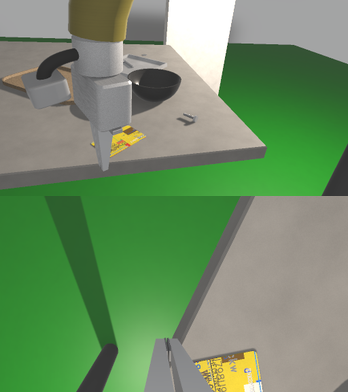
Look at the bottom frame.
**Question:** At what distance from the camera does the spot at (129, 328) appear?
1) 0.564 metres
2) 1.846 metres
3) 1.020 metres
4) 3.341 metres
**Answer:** 3)

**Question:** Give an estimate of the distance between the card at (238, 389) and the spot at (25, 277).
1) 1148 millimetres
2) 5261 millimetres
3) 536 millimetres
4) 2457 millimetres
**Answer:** 1)

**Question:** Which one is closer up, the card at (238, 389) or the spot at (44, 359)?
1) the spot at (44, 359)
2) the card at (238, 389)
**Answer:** 2)

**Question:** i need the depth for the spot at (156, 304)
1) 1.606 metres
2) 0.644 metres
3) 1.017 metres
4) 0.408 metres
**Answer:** 3)

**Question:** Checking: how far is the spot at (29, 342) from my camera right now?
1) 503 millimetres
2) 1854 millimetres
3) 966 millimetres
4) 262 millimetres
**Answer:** 3)

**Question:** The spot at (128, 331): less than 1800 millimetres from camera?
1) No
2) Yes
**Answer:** 2)

